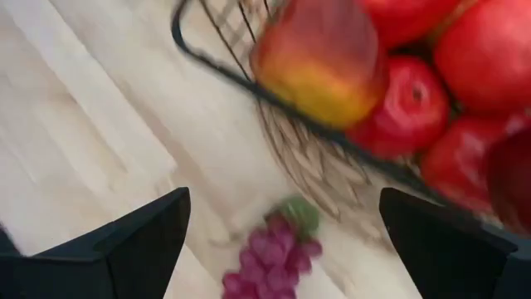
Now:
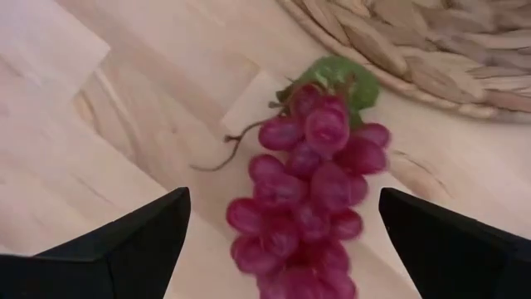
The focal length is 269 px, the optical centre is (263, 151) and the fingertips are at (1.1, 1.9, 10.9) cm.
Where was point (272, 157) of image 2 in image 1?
[253, 252]
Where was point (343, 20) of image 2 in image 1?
[307, 181]
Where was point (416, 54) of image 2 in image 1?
[344, 209]
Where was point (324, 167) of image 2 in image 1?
[276, 267]
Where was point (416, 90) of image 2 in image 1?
[343, 227]
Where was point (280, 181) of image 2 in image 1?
[254, 268]
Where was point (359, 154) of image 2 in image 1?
[296, 261]
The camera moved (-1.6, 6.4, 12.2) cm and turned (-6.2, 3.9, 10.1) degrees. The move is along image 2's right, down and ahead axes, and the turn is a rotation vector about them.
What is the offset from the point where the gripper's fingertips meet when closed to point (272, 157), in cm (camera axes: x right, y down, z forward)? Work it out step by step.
In image 1: (253, 252)
Lens distortion: small
Corrected for the turn = (253, 252) rotated by (6.2, -3.9, -10.1) degrees = (250, 222)
Parallax in y = 222 - 157 = 65 px
Pixels from centre = 222 - 151 = 71 px
Depth = (focal length * move down - pixels from centre * move ahead) / parallax = (269 * 6.4 - 71 * 12.2) / 65 = (1721.6 - 866.2) / 65 = 855.4 / 65 = 13.2 cm
Right of the camera = (x - centre x) * depth / focal length = (272 - 263) * 13.2 / 269 = 0.4 cm
Down from the camera = (y - centre y) * depth / focal length = (157 - 151) * 13.2 / 269 = 0.3 cm
From the fingertips = (right, down, depth) - fingertips = (0.4, 0.3, 13.2) - (1.1, 1.9, 10.9) = (-0.7, -1.6, 2.3) cm
Would the fingertips close on that exact spot? no
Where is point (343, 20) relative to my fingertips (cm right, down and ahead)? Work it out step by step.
In image 1: (307, 181)
Lens distortion: small
Corrected for the turn = (307, 181) rotated by (6.2, -3.9, -10.1) degrees = (290, 145)
Parallax in y = 145 - 20 = 125 px
Pixels from centre = 145 - 151 = -6 px
Depth = (focal length * move down - pixels from centre * move ahead) / parallax = (269 * 6.4 - (-6) * 12.2) / 125 = (1721.6 - (-73.2)) / 125 = 1794.8 / 125 = 14.4 cm
Right of the camera = (x - centre x) * depth / focal length = (343 - 263) * 14.4 / 269 = 4.3 cm
Down from the camera = (y - centre y) * depth / focal length = (20 - 151) * 14.4 / 269 = -7.0 cm
From the fingertips = (right, down, depth) - fingertips = (4.3, -7.0, 14.4) - (1.1, 1.9, 10.9) = (3.2, -8.9, 3.5) cm
Would the fingertips close on that exact spot? no
